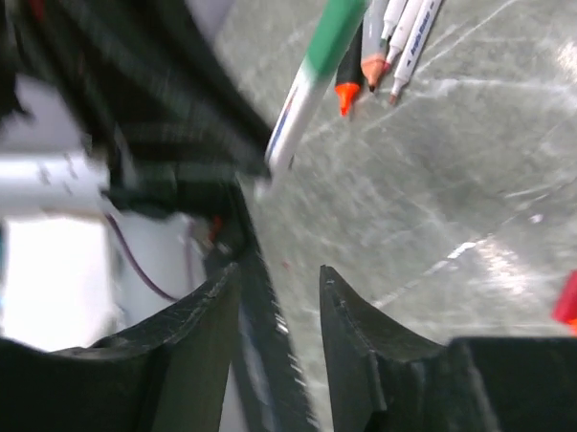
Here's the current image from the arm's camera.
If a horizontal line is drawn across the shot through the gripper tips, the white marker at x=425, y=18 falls above it.
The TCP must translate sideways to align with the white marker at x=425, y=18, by 109 mm right.
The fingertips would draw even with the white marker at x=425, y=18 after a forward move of 235 mm.
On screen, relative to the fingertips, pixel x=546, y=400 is lower.
